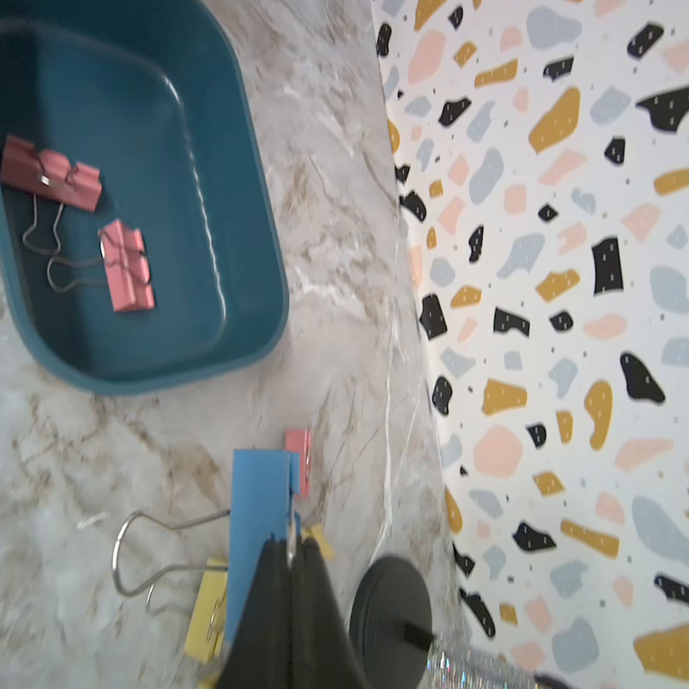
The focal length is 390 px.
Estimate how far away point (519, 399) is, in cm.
46.5
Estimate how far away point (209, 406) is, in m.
0.297
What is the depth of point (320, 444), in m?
0.365
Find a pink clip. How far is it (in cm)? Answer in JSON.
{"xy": [40, 172], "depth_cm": 22.8}
